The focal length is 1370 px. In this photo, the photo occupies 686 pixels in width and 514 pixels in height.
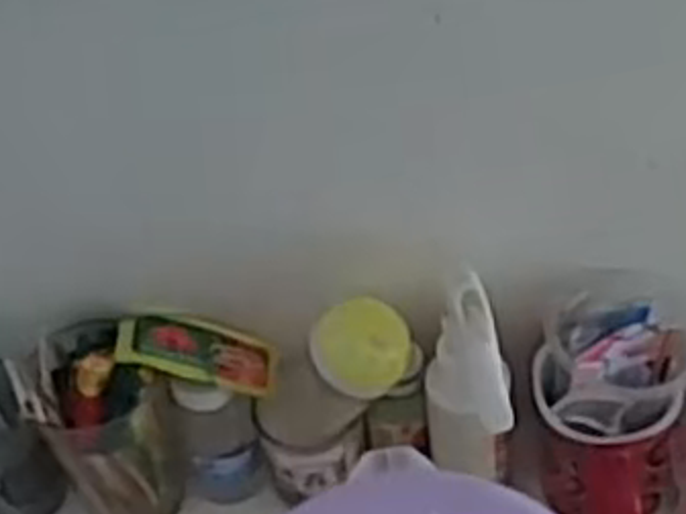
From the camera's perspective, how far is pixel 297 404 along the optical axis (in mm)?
642

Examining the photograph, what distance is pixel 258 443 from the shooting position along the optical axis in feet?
2.23

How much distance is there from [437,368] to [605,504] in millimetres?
99

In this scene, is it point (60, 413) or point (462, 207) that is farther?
point (462, 207)

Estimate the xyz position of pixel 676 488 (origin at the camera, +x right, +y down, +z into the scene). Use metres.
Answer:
(0.160, 0.111, 0.657)

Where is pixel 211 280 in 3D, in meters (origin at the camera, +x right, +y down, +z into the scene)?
(-0.066, 0.012, 0.688)

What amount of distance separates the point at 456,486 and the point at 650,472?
9.52 inches

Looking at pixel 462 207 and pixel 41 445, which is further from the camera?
pixel 462 207

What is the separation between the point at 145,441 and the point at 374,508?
0.802ft

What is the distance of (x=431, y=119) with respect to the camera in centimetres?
76.9

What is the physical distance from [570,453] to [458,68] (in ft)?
0.79

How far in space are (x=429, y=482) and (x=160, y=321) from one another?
0.770ft

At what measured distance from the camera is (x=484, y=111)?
767 mm

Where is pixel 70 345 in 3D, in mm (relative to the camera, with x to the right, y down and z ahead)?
(-128, 42, 647)

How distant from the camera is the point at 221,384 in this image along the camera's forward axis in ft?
2.08

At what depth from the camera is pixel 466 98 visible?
0.77 metres

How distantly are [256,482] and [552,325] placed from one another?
19.0 centimetres

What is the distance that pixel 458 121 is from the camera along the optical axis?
76.9 centimetres

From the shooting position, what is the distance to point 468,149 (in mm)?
770

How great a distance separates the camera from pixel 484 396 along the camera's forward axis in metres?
0.58
